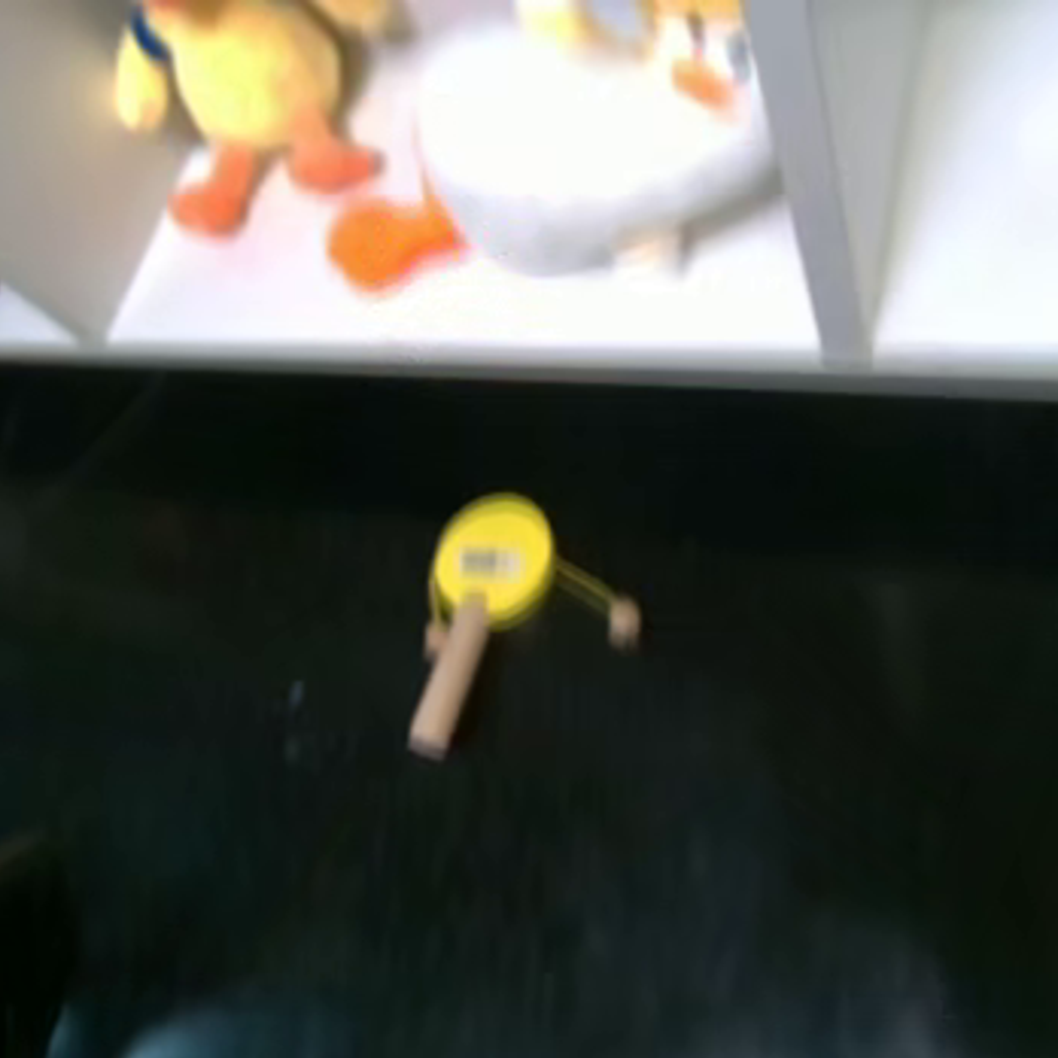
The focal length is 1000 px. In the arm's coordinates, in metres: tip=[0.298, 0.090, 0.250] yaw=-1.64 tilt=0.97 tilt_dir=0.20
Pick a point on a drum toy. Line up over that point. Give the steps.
Drum toy: pixel (487, 585)
Going straight down, the gripper lands at: (834, 965)
Gap right in the picture ≈ -0.120 m
Gap up in the picture ≈ 0.138 m
Picture right, in the arm's axes = (cos(yaw), sin(yaw)) = (cos(-1.64), sin(-1.64)) = (-0.069, -0.998)
Picture up, in the arm's axes = (-sin(yaw), cos(yaw)) = (0.998, -0.069)
Move = gap right × picture right + gap up × picture up = -0.120 × (-0.069, -0.998) + 0.138 × (0.998, -0.069) = (0.146, 0.110) m
Goal = tip + move = (0.298, 0.090) + (0.146, 0.110) = (0.444, 0.200) m
Length of the move = √(0.146² + 0.110²) = 0.183 m
Lined up to begin with (within 0.02 m)? 0.183 ≥ 0.02, so no
